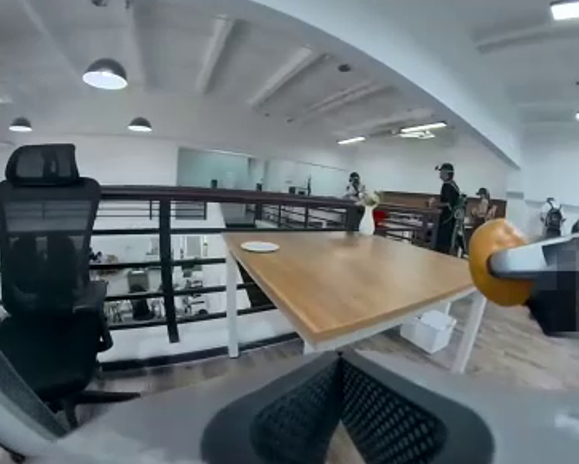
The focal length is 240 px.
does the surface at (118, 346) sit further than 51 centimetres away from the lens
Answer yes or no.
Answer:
Yes
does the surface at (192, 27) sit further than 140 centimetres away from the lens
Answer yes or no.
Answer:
Yes
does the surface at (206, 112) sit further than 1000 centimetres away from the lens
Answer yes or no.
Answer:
No
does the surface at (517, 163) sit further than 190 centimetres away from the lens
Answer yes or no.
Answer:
Yes
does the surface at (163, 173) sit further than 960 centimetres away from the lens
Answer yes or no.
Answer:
No
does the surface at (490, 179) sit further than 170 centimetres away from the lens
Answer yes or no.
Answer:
Yes
